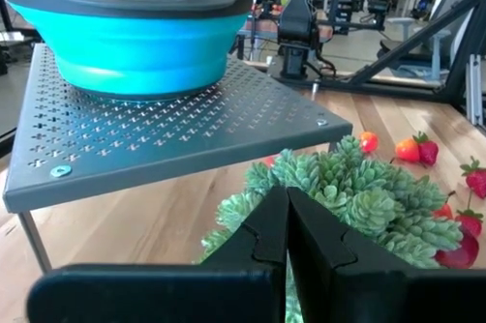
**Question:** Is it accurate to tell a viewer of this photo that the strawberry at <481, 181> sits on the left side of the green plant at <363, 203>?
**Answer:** no

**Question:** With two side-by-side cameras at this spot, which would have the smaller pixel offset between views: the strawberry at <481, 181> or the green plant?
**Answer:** the strawberry

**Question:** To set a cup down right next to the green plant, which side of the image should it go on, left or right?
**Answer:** right

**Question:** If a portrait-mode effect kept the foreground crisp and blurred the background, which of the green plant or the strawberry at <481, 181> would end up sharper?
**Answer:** the green plant

